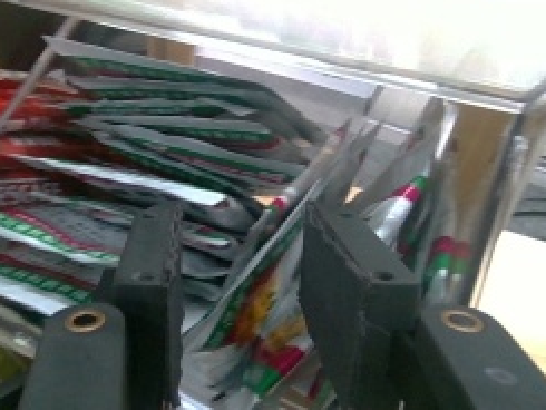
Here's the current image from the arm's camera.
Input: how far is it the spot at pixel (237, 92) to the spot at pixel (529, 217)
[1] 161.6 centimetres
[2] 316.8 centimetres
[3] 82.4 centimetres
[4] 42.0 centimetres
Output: 1
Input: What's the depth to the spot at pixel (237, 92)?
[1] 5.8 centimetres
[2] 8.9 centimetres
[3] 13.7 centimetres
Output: 3
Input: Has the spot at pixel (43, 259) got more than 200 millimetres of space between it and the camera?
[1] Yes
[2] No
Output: 2
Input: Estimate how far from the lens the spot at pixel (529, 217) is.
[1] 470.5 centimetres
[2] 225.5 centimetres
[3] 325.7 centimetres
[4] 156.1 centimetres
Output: 4
